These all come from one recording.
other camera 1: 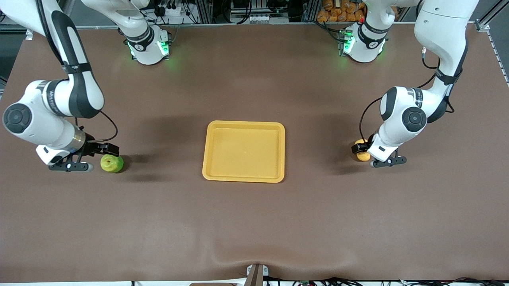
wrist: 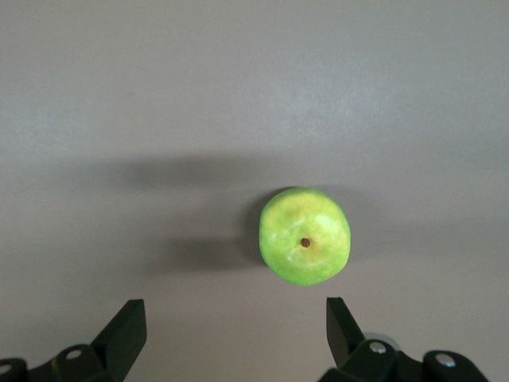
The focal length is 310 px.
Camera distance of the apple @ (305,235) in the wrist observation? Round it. 24 cm, roughly.
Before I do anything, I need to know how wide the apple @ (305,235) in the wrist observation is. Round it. 7 cm, roughly.
